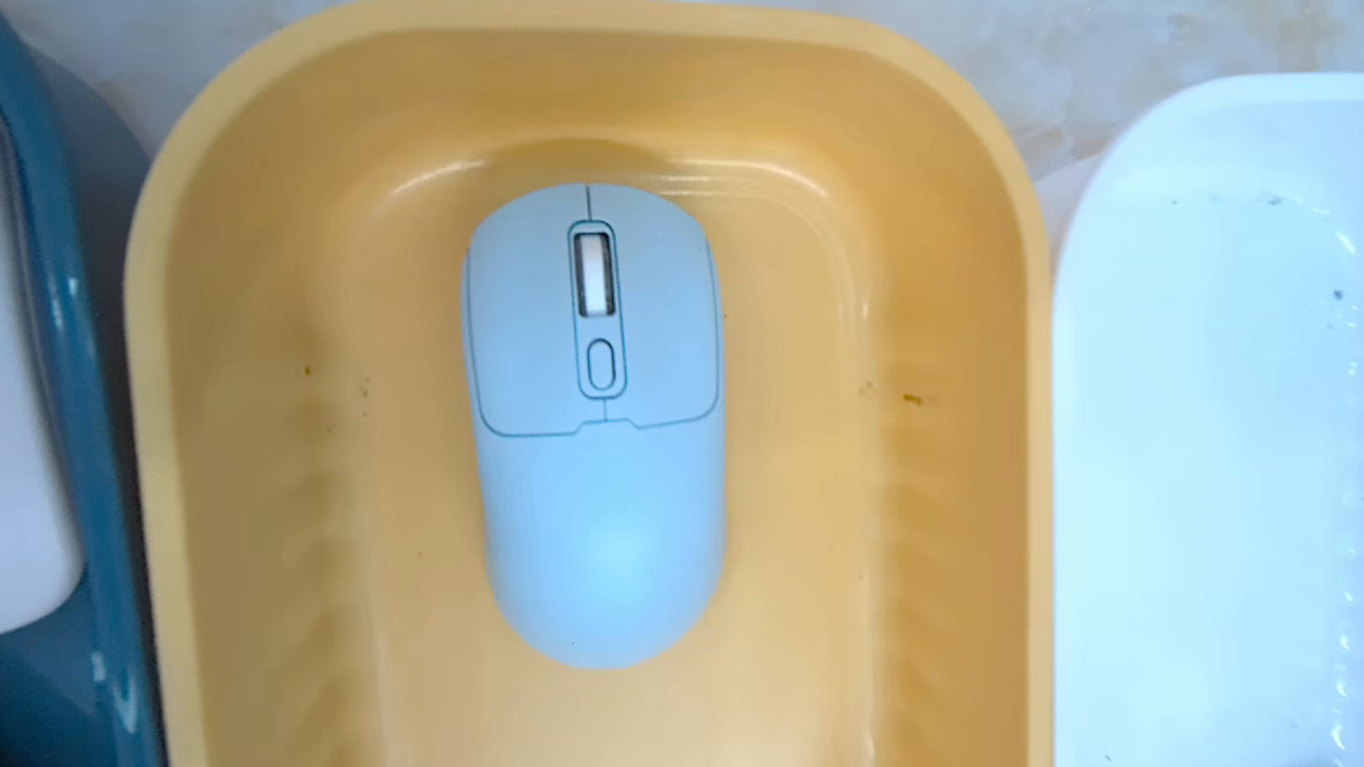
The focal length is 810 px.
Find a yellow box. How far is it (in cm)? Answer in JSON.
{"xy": [580, 10], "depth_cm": 13.8}
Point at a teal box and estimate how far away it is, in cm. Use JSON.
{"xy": [56, 169], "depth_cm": 12.1}
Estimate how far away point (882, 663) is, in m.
0.229
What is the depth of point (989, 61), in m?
0.227
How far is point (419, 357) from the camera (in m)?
0.194
